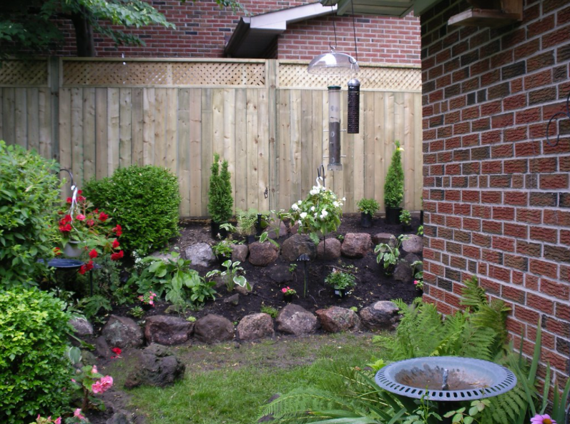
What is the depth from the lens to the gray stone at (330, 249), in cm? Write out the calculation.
Opposite edges: (316, 249), (341, 249)
Real span across the line of sight ≈ 31.7 cm
Apparent span = 341 - 316 = 25 px
Focal length ≈ 550 px
Depth = focal length × real span / apparent span = 550 × 31.7 / 25 = 697.4 cm
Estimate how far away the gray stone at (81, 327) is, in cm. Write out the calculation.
Opposite edges: (70, 325), (92, 325)
Real span across the line of sight ≈ 20.9 cm
Apparent span = 92 - 70 = 22 px
Depth = focal length × real span / apparent span = 550 × 20.9 / 22 = 522.5 cm
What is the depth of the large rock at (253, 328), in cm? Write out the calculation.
Opposite edges: (236, 326), (273, 326)
Real span across the line of sight ≈ 38.7 cm
Apparent span = 273 - 236 = 37 px
Depth = focal length × real span / apparent span = 550 × 38.7 / 37 = 575.3 cm
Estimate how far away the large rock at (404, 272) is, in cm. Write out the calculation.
Opposite edges: (403, 259), (403, 282)
Real span across the line of sight ≈ 28.5 cm
Apparent span = 282 - 259 = 23 px
Depth = focal length × real span / apparent span = 550 × 28.5 / 23 = 681.5 cm
